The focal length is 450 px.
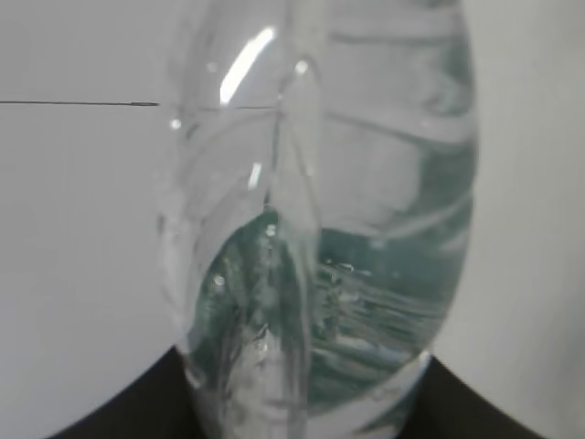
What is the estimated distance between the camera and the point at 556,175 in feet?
0.78

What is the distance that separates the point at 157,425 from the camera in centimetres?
6.6

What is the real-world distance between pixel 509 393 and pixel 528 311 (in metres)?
0.05

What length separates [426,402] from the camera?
74mm

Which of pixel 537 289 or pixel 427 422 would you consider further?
pixel 537 289

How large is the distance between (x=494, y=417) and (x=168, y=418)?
0.05 meters

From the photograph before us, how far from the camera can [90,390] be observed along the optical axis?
27.5 cm

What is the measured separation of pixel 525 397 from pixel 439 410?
0.657 ft

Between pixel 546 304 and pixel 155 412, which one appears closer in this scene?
pixel 155 412

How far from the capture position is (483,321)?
275 millimetres

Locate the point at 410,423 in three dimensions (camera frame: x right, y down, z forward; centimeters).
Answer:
(1.9, 3.6, 7.5)

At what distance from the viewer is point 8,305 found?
27.8cm

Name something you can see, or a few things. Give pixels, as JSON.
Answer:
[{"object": "bottle", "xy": [321, 229]}]

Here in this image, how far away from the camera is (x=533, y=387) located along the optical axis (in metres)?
0.23

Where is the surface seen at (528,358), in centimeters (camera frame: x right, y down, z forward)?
(12.1, 7.8, 23.4)

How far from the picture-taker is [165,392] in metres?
0.07

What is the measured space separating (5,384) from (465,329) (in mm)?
288
